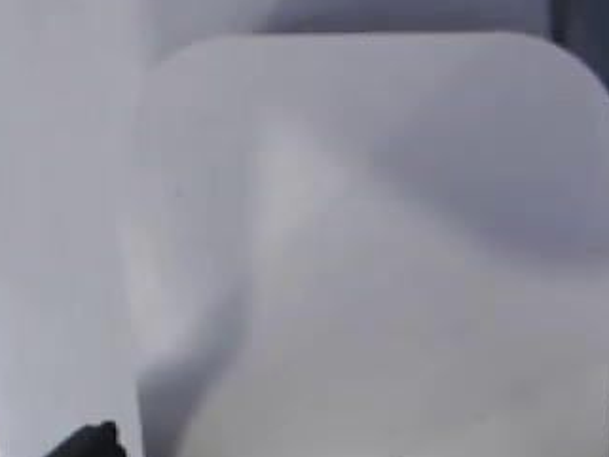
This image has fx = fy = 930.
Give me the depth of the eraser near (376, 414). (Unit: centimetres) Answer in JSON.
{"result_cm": 12.3}
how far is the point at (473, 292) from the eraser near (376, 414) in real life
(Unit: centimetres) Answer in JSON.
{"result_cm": 2.2}
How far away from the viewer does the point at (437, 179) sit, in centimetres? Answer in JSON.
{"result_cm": 11.4}
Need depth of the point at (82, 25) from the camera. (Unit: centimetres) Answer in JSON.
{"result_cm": 15.5}
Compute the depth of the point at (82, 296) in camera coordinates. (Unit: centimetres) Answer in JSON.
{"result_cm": 17.0}
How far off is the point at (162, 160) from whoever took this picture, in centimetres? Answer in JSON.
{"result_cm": 12.1}
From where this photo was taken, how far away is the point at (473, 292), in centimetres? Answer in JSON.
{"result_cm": 11.7}
